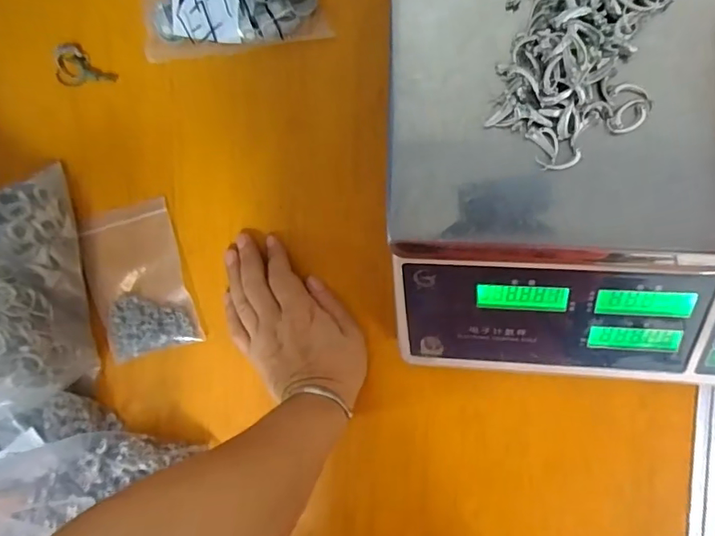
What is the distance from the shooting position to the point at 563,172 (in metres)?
0.256

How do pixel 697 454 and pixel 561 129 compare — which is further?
pixel 697 454

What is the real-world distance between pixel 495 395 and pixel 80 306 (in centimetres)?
33.6

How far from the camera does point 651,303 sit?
0.971 feet

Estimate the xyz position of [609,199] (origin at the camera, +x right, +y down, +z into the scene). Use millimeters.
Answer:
(137, -37, 260)

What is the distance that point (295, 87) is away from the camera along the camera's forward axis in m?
0.393

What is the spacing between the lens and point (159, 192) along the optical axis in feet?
1.390

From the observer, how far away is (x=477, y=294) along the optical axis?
32.1 centimetres

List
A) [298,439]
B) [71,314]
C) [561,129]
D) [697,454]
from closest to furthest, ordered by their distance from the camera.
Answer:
1. [561,129]
2. [298,439]
3. [697,454]
4. [71,314]

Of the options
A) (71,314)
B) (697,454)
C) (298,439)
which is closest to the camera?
(298,439)

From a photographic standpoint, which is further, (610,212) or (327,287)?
(327,287)

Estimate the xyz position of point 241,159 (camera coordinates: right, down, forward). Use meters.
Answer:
(-0.093, -0.088, 0.416)

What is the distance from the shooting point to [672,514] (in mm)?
367

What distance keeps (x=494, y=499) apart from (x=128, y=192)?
0.384 metres

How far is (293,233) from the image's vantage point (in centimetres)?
41.5

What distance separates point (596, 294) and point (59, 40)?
0.444 metres

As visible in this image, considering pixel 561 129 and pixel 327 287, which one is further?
pixel 327 287

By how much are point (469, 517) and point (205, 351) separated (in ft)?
0.828

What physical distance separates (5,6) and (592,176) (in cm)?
45.1

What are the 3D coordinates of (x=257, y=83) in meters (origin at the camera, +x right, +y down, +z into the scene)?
(-0.078, -0.146, 0.403)

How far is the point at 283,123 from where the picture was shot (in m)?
0.404

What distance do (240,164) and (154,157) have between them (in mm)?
69

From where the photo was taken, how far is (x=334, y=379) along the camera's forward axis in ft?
1.237
